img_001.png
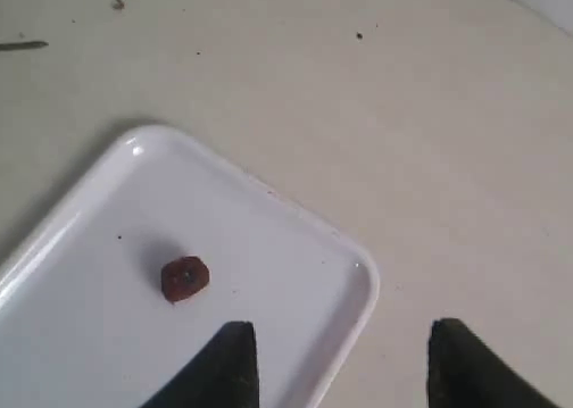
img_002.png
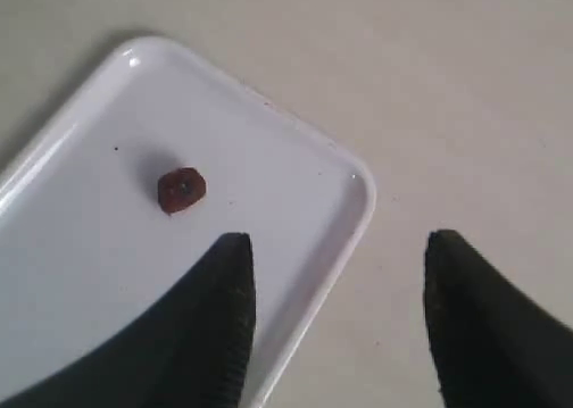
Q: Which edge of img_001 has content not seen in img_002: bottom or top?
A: top
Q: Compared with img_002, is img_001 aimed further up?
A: yes
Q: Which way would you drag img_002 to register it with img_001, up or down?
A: down
